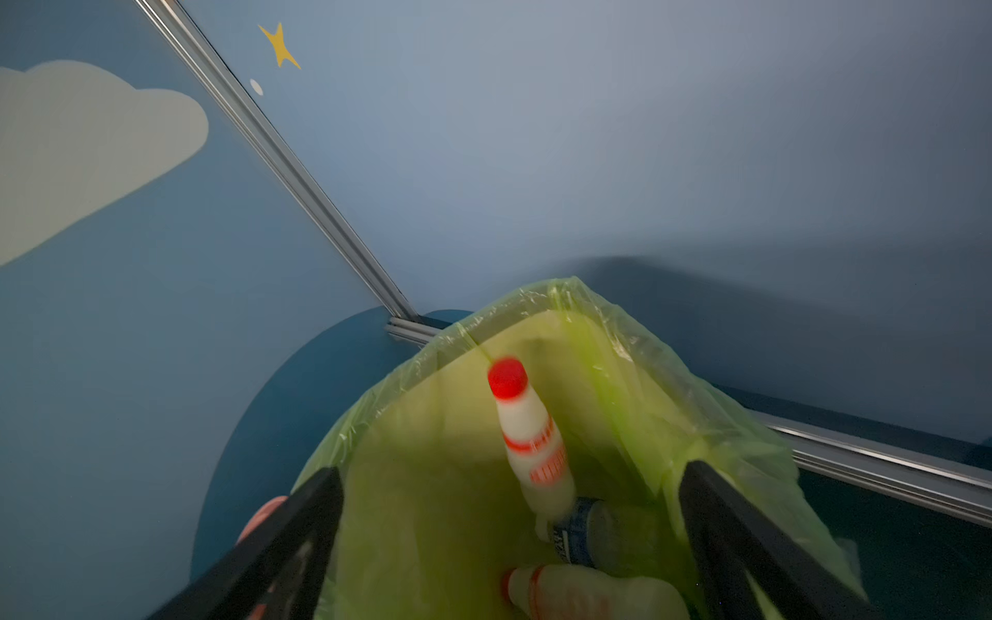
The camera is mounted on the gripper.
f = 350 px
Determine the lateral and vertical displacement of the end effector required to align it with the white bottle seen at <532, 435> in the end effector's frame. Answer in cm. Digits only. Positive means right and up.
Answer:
(+2.9, -13.9)
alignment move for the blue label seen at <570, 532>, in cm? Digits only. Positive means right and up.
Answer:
(+6.9, -25.6)
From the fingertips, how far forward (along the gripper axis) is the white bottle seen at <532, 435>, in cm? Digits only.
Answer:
13.6
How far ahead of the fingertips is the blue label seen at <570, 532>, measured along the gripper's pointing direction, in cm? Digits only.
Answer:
13.2
